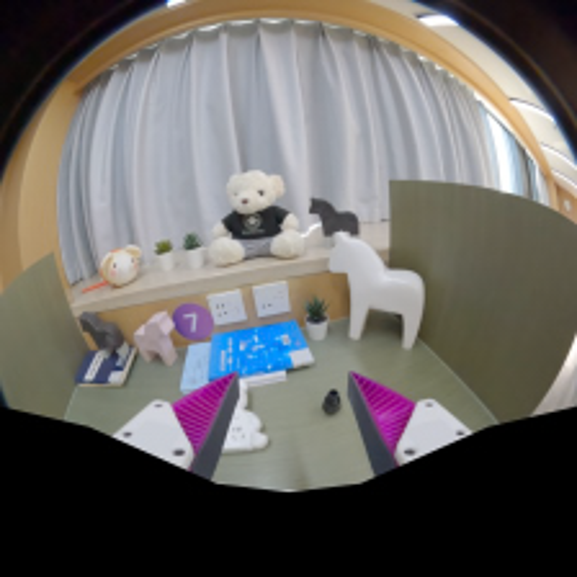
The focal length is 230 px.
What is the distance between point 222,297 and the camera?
21.53 inches

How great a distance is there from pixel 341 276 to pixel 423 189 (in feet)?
1.035

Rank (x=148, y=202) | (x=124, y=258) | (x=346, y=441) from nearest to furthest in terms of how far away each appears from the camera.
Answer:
(x=346, y=441) < (x=124, y=258) < (x=148, y=202)

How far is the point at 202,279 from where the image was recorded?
0.527m

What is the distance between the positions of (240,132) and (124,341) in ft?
3.017

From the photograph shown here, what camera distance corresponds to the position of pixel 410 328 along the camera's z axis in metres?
0.462

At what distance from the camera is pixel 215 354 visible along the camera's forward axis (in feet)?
1.685

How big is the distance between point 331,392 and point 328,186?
0.916 meters

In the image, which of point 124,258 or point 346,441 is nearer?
point 346,441

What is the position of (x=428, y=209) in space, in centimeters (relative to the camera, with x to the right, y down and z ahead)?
(30.1, -16.7, 39.5)

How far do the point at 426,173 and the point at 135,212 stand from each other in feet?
4.508

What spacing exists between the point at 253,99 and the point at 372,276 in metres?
0.923

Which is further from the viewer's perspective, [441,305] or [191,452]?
[441,305]

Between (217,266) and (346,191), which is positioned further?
(346,191)

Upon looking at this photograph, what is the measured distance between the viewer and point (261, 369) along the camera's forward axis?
460mm

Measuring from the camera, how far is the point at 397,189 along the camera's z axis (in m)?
0.478

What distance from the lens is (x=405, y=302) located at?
445 mm

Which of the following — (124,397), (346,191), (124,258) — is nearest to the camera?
(124,397)

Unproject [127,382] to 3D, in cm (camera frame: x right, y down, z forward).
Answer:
(-43.7, 25.6, 44.7)

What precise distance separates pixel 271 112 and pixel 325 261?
693 mm

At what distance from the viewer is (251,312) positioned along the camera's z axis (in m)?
0.584

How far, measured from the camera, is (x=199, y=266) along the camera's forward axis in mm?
603

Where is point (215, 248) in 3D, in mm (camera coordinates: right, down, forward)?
(-188, -100, 547)
